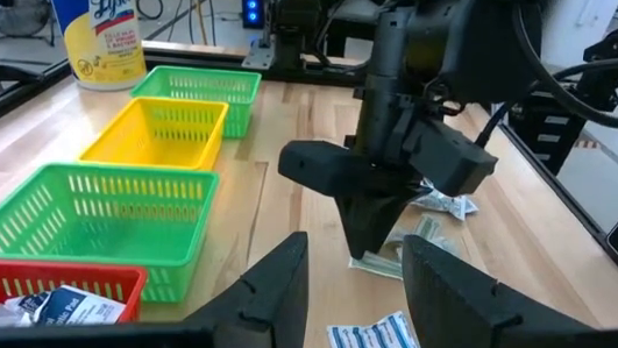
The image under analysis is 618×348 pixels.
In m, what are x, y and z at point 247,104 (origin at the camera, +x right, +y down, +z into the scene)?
(-0.077, -0.087, 0.479)

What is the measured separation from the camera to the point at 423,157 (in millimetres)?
276

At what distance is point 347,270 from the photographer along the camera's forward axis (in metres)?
0.332

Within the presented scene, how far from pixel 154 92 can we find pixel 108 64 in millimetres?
117

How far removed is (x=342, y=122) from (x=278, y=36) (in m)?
0.213

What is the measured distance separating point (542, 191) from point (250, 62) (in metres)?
0.529

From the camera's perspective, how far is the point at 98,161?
0.375 meters

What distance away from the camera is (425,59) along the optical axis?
236 millimetres

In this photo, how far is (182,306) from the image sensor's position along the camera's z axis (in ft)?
0.954

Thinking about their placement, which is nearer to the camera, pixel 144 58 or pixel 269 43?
pixel 144 58

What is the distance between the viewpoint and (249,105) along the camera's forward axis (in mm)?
481

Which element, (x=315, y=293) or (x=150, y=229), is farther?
(x=150, y=229)

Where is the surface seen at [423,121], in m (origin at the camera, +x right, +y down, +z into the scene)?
(0.086, -0.039, 0.282)

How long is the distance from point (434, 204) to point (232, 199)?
220 mm

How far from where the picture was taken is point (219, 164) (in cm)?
45.9

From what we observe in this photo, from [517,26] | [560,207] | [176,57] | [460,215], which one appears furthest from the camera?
[176,57]

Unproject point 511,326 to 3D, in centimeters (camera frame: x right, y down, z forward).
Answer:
(3.2, 2.4, 5.7)

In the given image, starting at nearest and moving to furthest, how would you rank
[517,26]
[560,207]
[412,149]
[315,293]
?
[517,26] → [412,149] → [315,293] → [560,207]

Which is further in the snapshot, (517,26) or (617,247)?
(617,247)

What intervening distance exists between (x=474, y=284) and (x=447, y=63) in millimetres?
169

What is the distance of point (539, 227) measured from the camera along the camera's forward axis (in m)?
0.398

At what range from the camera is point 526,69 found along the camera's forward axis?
216mm

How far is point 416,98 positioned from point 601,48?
632mm
